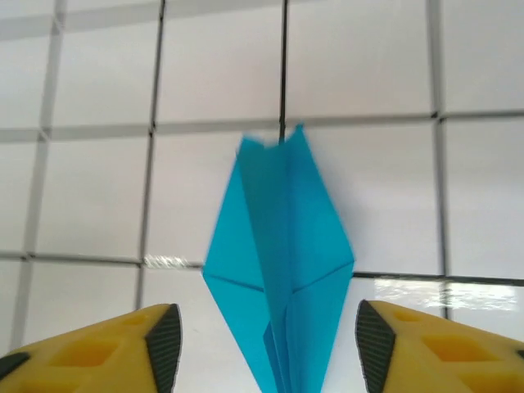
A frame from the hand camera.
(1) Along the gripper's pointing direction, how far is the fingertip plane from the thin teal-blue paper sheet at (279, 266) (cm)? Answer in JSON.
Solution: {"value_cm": 9.2}
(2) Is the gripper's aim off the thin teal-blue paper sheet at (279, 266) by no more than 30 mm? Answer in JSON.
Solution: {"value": false}
